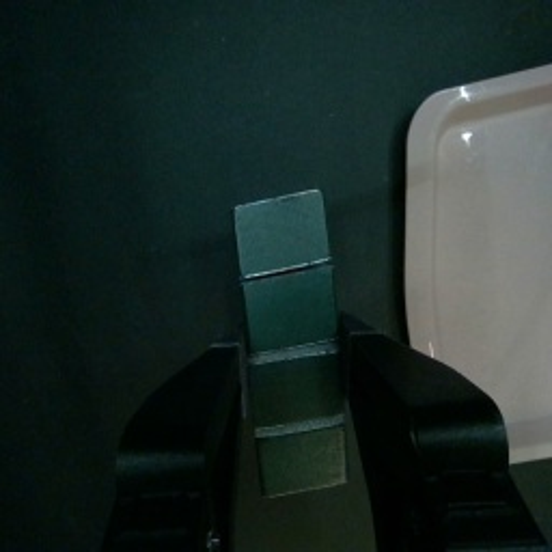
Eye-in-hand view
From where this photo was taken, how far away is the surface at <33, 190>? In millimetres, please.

191 millimetres.

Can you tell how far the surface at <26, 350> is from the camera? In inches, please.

7.9 inches.

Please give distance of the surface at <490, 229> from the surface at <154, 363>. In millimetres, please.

199 millimetres.

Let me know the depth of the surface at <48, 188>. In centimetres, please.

19.1 centimetres.

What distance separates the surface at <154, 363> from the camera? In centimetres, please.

19.9 centimetres.

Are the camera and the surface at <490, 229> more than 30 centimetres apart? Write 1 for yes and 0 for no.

0

